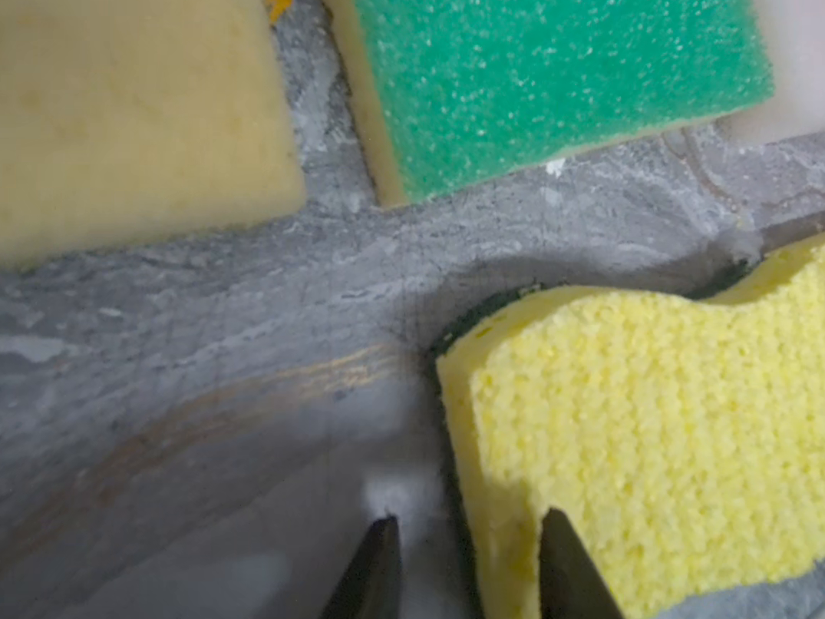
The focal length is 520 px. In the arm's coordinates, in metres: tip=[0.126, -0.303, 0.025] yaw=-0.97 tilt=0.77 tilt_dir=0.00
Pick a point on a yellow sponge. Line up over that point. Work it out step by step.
Yellow sponge: at (715, 428)
Spot straight below the gripper: (470, 534)
Gap right in the image: about 0.058 m
Gap up in the image: about 0.014 m
Image right, in the arm's axes = (cos(yaw), sin(yaw)) = (cos(-0.97), sin(-0.97)) = (0.565, -0.825)
Image up, in the arm's axes = (-sin(yaw), cos(yaw)) = (0.825, 0.565)
Move = gap right * image right + gap up * image up = 0.058 * (0.565, -0.825) + 0.014 * (0.825, 0.565) = (0.044, -0.040) m
New position = tip + move = (0.126, -0.303) + (0.044, -0.040) = (0.170, -0.343) m
Length of the move = sqrt(0.044^2 + (-0.040)^2) = 0.059 m
Lined up already (within 0.02 m)? 0.059 >= 0.02, so no
